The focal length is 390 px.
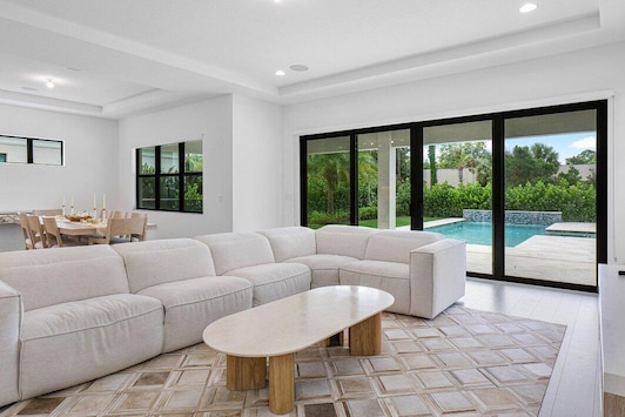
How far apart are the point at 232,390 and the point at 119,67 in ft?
13.6

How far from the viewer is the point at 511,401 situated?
6.95 ft

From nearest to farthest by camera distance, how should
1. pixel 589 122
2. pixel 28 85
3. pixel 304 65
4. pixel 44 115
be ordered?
pixel 589 122, pixel 304 65, pixel 28 85, pixel 44 115

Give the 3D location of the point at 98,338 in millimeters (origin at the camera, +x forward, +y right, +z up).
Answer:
(2446, -1292, -786)

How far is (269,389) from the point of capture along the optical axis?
2105 millimetres

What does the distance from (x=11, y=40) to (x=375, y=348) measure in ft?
14.7

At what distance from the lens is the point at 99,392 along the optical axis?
232cm

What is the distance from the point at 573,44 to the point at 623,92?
0.69 meters

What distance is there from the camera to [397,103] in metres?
5.50

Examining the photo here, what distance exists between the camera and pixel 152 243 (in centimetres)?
340

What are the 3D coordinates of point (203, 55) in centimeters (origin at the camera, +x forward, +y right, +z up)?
(477, -132, 186)

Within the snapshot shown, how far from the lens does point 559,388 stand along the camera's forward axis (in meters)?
2.24

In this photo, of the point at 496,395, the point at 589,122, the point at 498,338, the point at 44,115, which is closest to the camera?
the point at 496,395

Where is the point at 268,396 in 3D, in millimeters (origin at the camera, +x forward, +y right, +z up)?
(2194, -239, -1032)

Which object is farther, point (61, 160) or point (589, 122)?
point (61, 160)

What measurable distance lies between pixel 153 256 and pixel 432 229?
3.64m

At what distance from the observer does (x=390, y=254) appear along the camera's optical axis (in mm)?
4182

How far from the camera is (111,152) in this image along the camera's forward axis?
8419 mm

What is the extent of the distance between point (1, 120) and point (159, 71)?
4157mm

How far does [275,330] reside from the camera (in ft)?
7.30

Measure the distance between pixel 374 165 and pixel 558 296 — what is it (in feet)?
9.90

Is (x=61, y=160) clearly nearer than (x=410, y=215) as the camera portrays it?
No

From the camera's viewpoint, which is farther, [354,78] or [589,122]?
[354,78]
